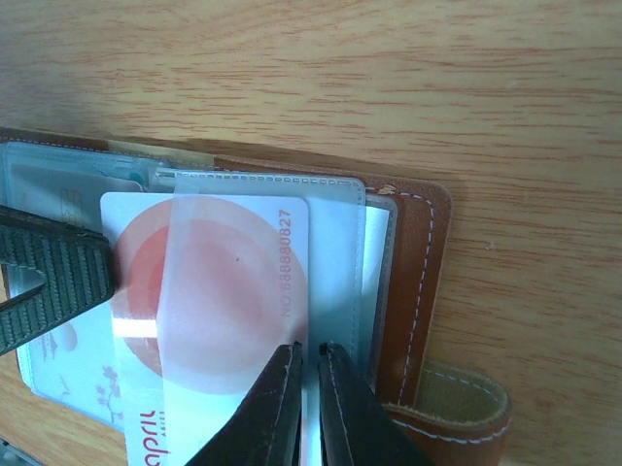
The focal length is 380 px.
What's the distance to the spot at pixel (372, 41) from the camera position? about 0.081 meters
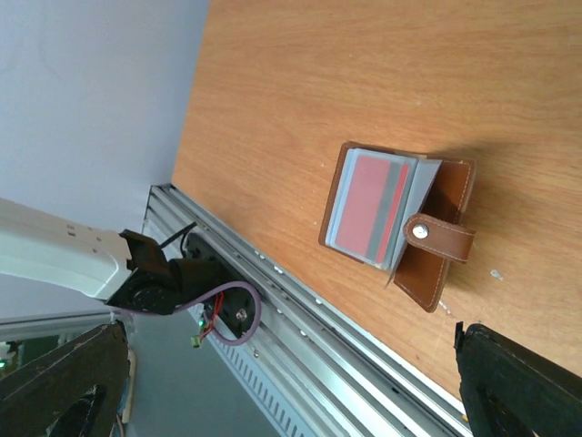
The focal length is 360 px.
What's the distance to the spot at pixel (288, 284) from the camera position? about 0.422 meters
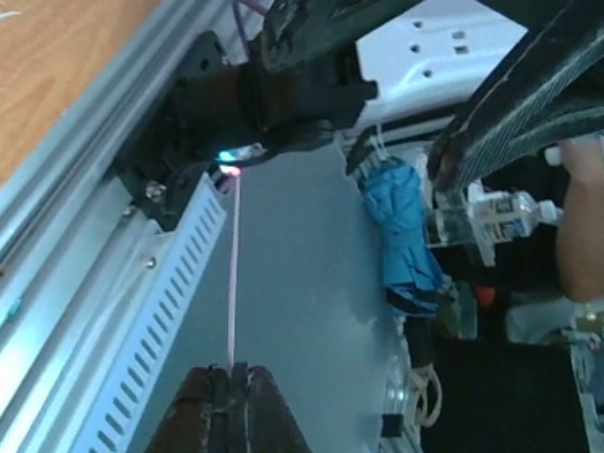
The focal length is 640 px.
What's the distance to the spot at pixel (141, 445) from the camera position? about 0.397 meters
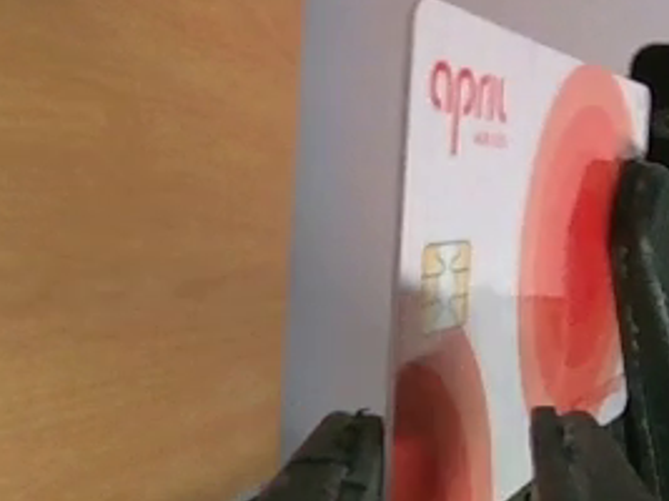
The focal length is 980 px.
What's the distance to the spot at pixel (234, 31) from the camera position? about 0.659 meters
